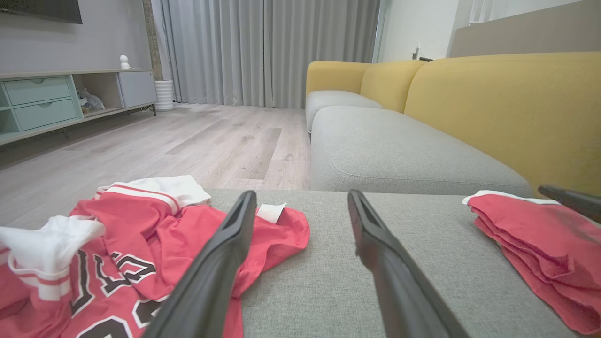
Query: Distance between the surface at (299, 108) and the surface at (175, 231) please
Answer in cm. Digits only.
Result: 345
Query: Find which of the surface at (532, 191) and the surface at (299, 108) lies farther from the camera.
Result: surface at (299, 108)
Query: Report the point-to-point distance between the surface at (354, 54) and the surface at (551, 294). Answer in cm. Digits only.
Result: 364
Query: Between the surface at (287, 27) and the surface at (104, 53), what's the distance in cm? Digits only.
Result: 217
